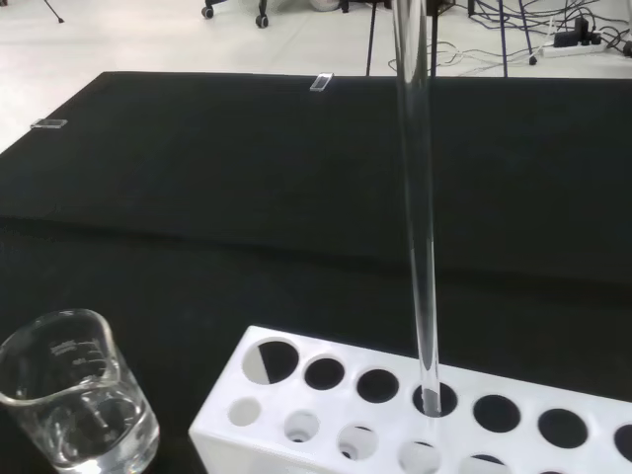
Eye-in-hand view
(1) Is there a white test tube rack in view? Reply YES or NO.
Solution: YES
